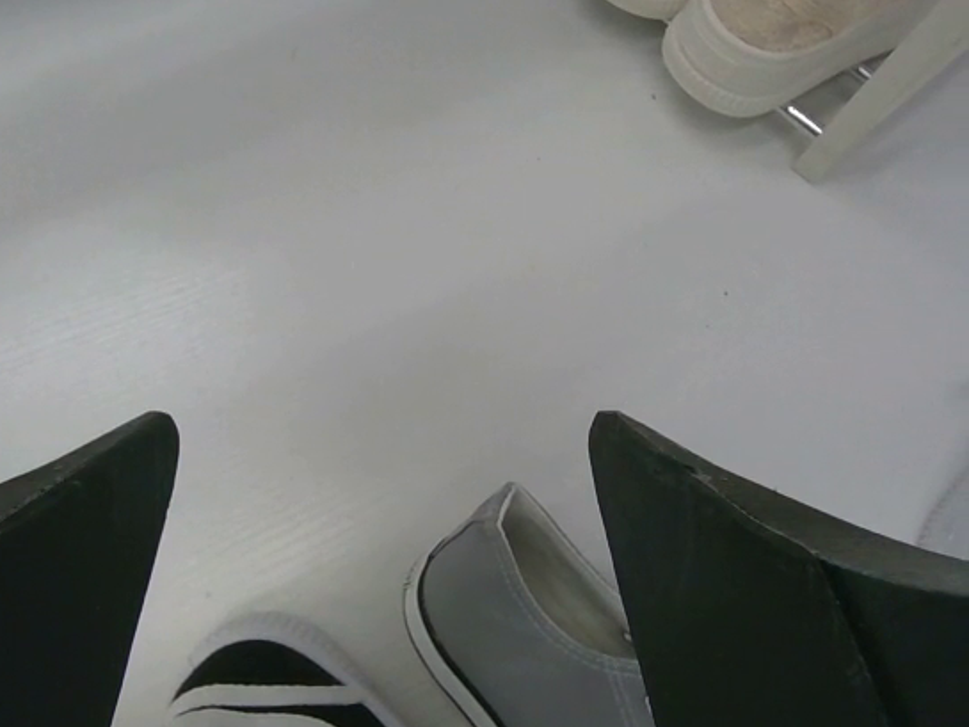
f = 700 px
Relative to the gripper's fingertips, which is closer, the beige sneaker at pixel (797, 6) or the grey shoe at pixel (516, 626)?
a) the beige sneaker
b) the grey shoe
b)
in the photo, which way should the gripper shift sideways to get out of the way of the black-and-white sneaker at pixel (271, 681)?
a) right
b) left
a)
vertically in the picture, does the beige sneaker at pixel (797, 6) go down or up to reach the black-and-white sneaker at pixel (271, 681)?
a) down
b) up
a)
